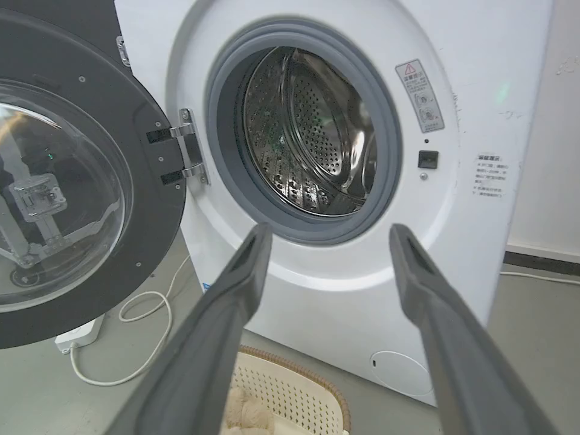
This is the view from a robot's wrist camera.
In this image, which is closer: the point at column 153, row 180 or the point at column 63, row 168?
The point at column 63, row 168.

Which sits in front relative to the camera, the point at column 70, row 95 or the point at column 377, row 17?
The point at column 377, row 17.

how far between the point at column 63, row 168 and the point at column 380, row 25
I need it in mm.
451 mm.

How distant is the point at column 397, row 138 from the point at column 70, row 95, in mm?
445 mm.

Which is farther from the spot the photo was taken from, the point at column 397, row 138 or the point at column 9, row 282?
The point at column 9, row 282.

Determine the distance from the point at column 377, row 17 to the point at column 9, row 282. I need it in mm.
579 mm.

